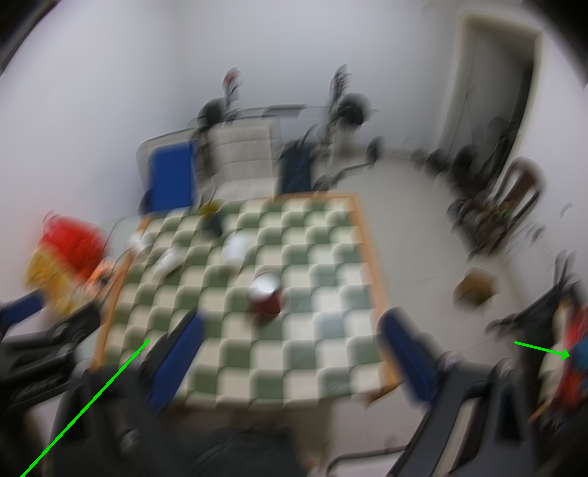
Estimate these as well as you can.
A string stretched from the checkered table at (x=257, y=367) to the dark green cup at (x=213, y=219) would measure 49.3 centimeters.
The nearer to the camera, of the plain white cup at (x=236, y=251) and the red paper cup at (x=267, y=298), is the red paper cup.
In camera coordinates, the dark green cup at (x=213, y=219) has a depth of 73.2 centimeters.
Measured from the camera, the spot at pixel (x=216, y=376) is 47.2 centimeters away.
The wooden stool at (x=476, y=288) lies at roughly 115.9 centimeters from the camera.
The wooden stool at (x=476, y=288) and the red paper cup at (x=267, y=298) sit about 150.9 centimeters from each other.
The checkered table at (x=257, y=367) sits 49.1 centimeters from the camera.
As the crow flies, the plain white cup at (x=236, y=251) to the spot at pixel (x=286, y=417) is 91.0 centimeters.
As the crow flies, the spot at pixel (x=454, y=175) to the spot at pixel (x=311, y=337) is 304.3 centimeters.
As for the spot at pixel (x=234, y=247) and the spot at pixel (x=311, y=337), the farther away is the spot at pixel (x=234, y=247).
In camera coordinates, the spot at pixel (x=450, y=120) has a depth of 197.3 centimeters.
